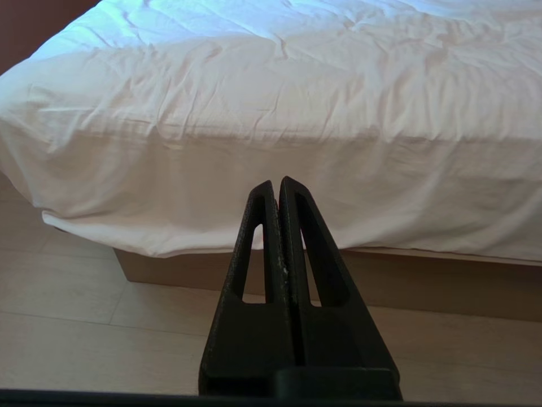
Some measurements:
Could you estimate how much farther point column 48, row 30 is from the camera than point column 71, row 211? Use inches. A rough figure will do.

45

Could you estimate how much farther point column 447, row 298 is from the camera than point column 229, row 225? Use inches. A rough figure will do.

9

Who is nearer to the camera, point column 33, row 337 or point column 222, row 100?

point column 222, row 100

How much distance separates the camera from point column 439, row 245? Use inches. A rough figure will do.

26

